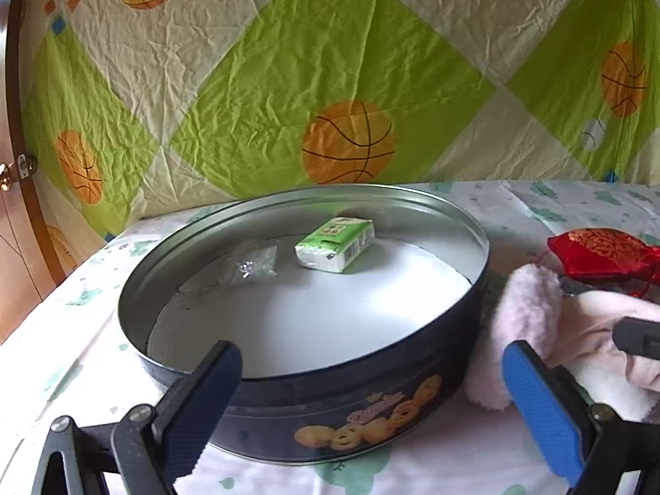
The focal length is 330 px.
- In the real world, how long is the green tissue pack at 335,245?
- 8.0cm
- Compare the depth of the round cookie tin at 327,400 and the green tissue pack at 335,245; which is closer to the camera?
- The round cookie tin
